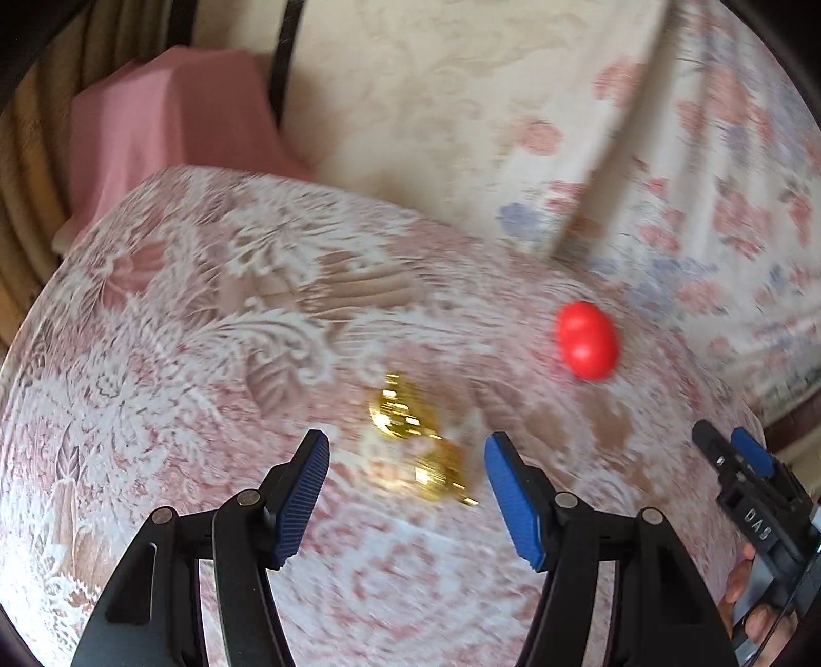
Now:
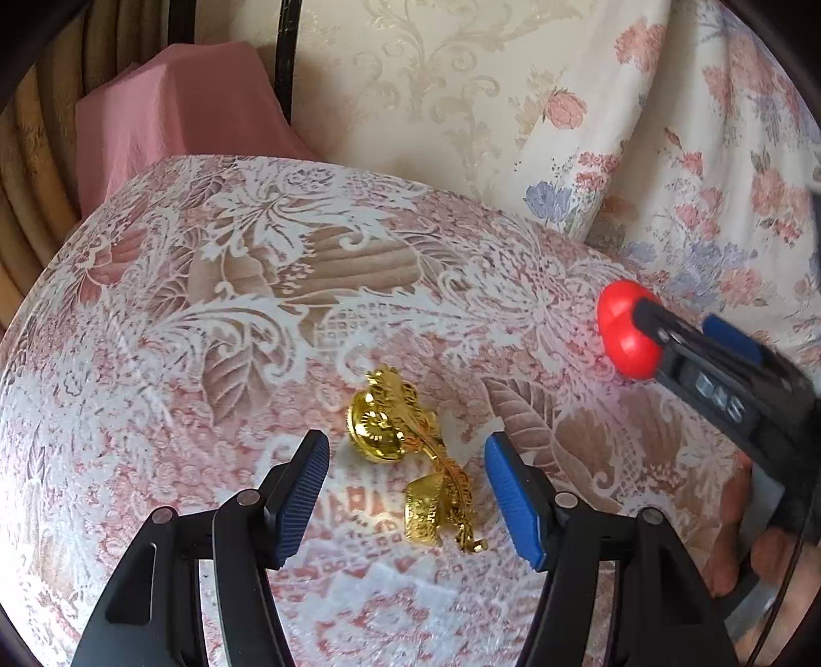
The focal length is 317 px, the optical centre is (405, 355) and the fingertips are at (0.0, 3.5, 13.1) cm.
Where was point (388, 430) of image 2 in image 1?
[400, 419]
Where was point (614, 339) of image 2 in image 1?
[571, 349]
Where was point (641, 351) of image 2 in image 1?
[594, 359]
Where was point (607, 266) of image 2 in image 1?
[569, 285]
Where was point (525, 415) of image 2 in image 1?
[499, 407]
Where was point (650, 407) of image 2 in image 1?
[601, 403]
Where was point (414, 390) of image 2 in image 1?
[417, 388]
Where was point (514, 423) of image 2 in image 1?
[490, 413]
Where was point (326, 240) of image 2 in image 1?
[338, 263]
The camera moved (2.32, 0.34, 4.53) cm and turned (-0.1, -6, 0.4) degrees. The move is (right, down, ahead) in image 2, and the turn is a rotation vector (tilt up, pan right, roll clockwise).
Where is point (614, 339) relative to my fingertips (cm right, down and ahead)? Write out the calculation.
Same point in image 1: (571, 349)
Lens distortion: too large to triangulate
Depth by eye ≈ 16.2 cm
Right of the camera ≈ 12.8 cm
Down from the camera ≈ -1.0 cm
Offset = (right, down, depth) - fingertips = (12.8, -1.0, 16.2) - (0.0, 3.5, 13.1) = (12.8, -4.5, 3.1) cm
Between the fingers? no
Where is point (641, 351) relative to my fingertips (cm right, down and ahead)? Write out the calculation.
Same point in image 1: (594, 359)
Lens distortion: too large to triangulate
Depth by eye ≈ 14.9 cm
Right of the camera ≈ 14.0 cm
Down from the camera ≈ -0.2 cm
Offset = (right, down, depth) - fingertips = (14.0, -0.2, 14.9) - (0.0, 3.5, 13.1) = (14.0, -3.7, 1.8) cm
Between the fingers? no
